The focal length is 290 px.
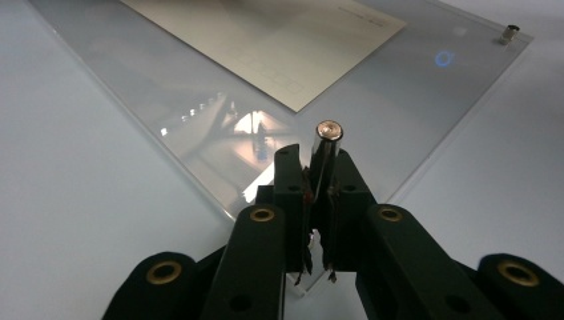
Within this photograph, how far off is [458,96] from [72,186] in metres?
0.219

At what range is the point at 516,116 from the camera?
172 mm

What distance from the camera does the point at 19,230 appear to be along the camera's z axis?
0.390 ft

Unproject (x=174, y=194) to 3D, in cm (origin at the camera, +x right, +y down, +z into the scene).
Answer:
(-4.9, 1.5, 13.2)

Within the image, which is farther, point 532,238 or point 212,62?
point 212,62

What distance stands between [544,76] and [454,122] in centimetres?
9.2

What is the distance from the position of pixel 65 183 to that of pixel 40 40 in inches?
5.26

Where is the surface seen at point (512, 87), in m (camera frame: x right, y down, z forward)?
(0.151, -0.048, 0.188)

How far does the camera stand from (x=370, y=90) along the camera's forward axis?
18.1cm

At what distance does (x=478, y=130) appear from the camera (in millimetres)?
164

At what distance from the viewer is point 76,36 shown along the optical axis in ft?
0.672

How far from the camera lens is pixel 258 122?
6.33 inches

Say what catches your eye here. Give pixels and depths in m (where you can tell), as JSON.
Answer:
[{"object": "clear plastic plate", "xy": [399, 100]}, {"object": "small shiny metal peg", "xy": [327, 134], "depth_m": 0.078}]

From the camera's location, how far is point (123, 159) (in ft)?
0.467

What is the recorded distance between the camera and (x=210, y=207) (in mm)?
129

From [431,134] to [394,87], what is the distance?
1.61 inches

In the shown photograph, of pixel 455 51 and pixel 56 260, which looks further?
pixel 455 51

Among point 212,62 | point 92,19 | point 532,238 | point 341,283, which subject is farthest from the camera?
point 92,19
